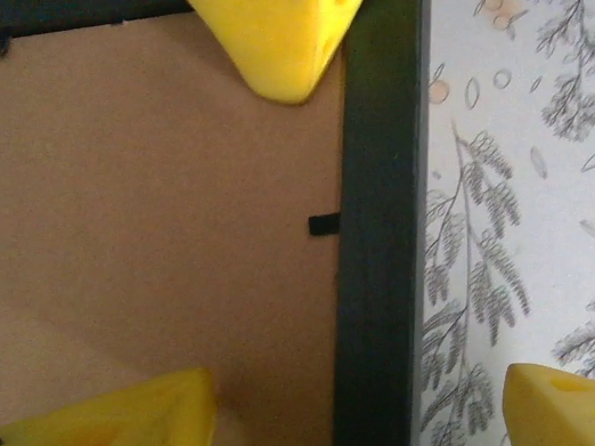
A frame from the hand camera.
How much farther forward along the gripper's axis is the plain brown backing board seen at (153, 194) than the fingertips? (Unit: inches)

~1.2 in

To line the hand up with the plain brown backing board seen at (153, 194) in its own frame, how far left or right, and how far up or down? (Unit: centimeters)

left 5.0 cm; up 3.1 cm

